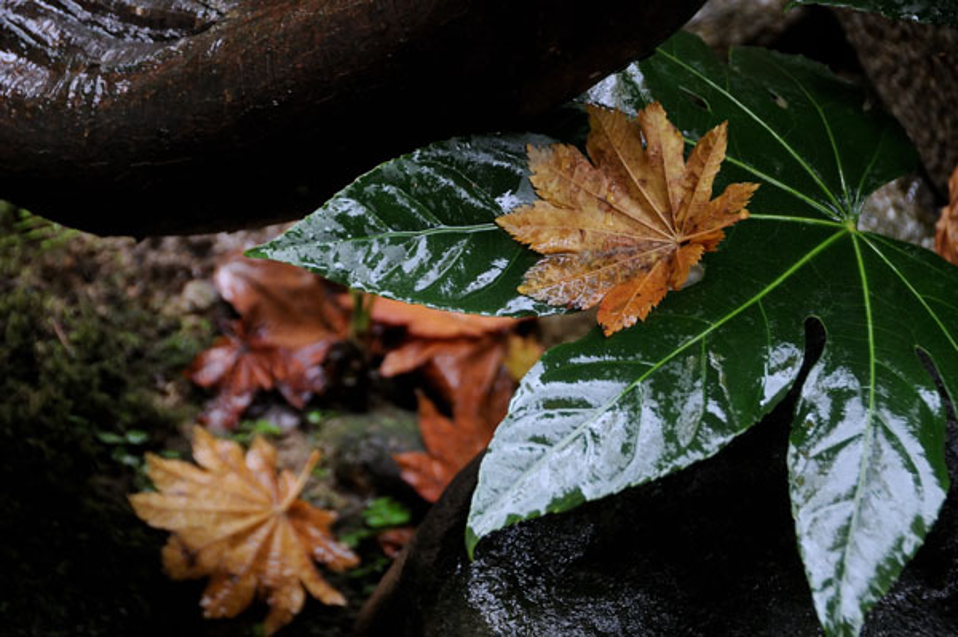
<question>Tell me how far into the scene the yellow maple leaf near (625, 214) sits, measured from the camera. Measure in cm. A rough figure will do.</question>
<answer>The depth is 41 cm.</answer>
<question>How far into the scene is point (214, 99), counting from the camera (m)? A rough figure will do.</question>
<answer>0.40 m.</answer>
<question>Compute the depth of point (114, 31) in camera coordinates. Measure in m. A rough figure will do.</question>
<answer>About 0.41 m from the camera.</answer>
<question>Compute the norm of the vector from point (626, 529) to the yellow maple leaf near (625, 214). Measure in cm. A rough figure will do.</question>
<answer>I'd say 11 cm.</answer>
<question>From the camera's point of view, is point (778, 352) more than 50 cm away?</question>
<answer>no</answer>
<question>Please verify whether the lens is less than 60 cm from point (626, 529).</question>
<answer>yes</answer>
